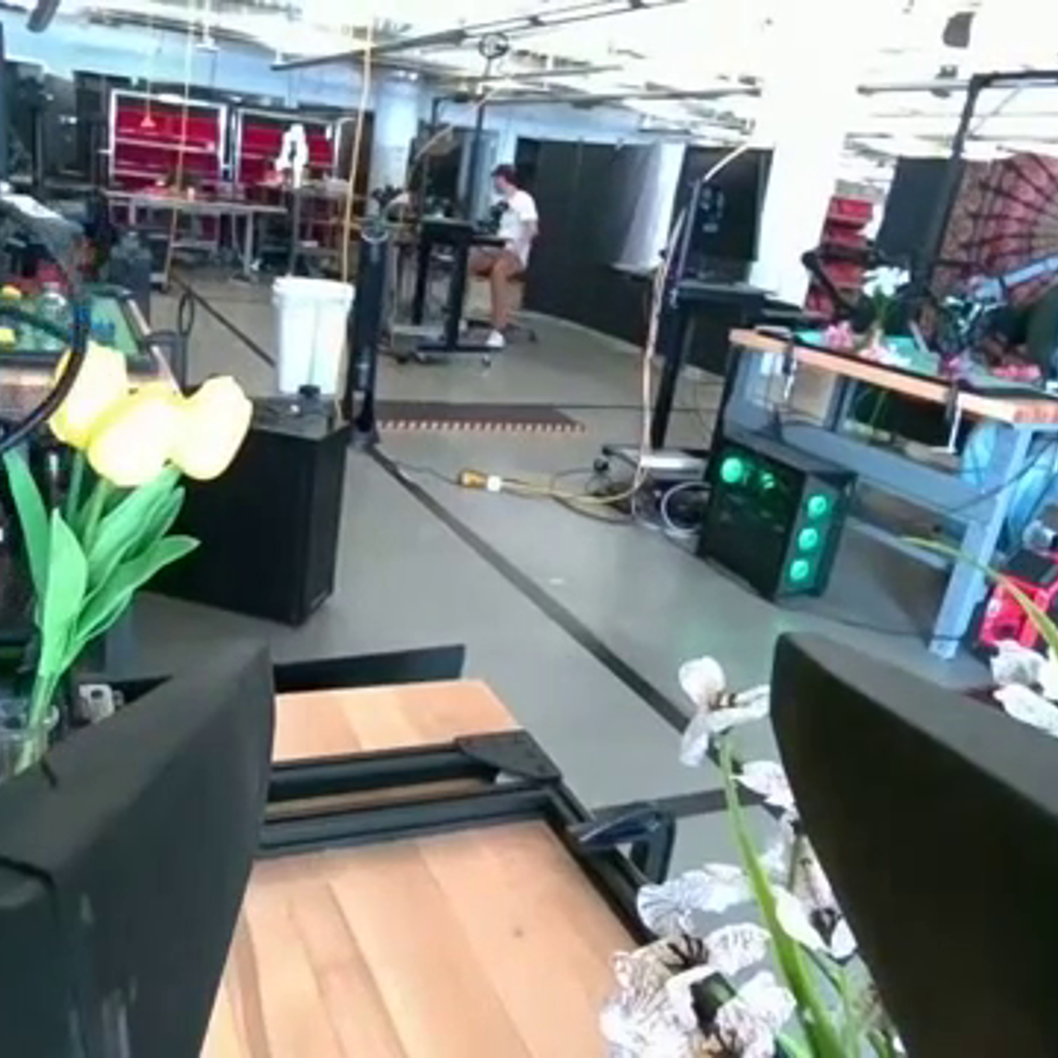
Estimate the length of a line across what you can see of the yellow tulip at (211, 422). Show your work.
True size ≈ 4.9 cm
Opposite edges: (186, 474), (233, 380)
Apparent size = √((233 - 186)² + (474 - 380)²) = 105 px
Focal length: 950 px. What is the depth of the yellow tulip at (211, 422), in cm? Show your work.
Depth = focal length × true size / apparent size = 950 × 4.9 / 105 = 44.3 cm
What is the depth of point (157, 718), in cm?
8.1
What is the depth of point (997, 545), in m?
2.982
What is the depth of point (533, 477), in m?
4.185
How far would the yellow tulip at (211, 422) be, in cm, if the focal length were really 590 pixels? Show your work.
Depth = focal length × true size / apparent size = 590 × 4.9 / 105 = 27.5 cm
